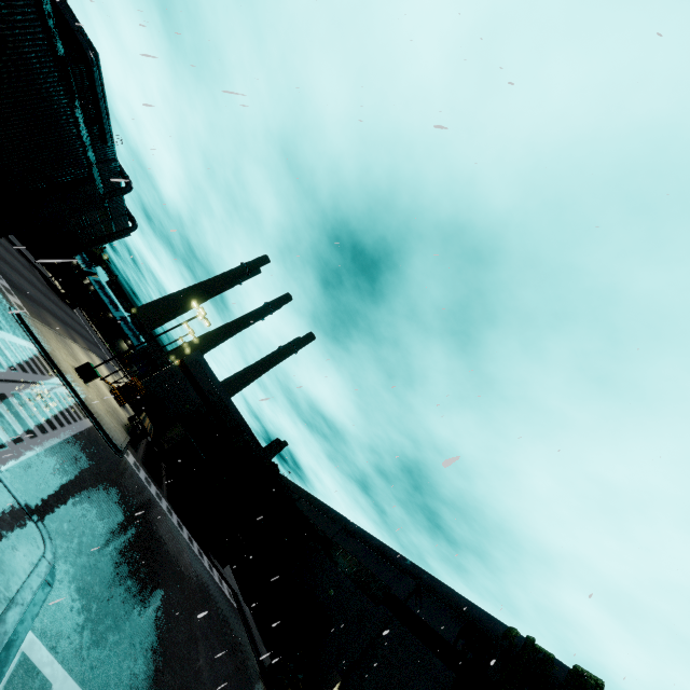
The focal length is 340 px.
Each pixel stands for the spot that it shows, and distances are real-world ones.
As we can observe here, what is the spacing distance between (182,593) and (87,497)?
7.08 meters

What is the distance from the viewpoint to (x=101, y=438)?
21094mm

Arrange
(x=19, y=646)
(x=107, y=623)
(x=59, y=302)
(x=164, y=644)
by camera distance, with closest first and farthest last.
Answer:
(x=19, y=646), (x=107, y=623), (x=164, y=644), (x=59, y=302)

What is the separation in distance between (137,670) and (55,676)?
11.1 feet

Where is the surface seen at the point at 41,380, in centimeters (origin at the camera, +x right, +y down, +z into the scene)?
(-1512, 175, 1719)

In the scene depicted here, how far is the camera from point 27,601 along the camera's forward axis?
6.30 m

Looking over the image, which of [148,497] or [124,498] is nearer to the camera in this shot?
[124,498]

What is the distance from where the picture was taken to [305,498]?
4141 cm

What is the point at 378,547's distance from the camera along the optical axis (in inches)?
1107

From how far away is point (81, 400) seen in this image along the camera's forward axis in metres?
21.3

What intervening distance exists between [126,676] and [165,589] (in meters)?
7.11

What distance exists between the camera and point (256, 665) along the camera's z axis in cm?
2041

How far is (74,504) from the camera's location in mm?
11625

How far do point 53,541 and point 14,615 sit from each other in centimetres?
378

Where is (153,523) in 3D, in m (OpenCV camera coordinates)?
(-10.83, 10.10, 19.53)

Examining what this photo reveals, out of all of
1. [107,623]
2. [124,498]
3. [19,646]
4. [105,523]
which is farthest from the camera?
[124,498]

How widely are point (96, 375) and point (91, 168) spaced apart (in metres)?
24.6

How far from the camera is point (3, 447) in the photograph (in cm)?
968

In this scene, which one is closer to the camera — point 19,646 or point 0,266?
point 19,646

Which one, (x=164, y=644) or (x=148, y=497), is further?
(x=148, y=497)

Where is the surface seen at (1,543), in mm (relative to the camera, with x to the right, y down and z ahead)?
(-6644, 3849, 6676)

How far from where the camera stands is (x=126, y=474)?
21.0m

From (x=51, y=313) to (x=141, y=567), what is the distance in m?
33.2
